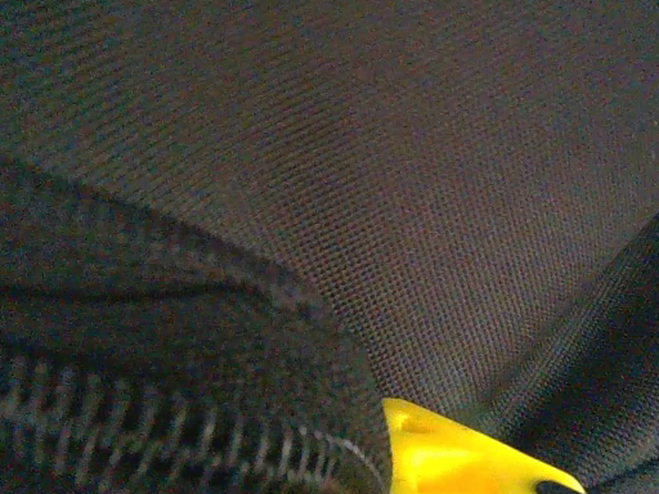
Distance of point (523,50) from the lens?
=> 12.9 cm.
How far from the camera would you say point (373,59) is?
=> 11.3 cm.
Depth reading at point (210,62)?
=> 9.8 cm.
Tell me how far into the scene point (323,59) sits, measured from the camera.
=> 10.7 cm.
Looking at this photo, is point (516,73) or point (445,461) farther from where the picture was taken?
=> Point (516,73).
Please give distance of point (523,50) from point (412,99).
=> 3.8 cm.
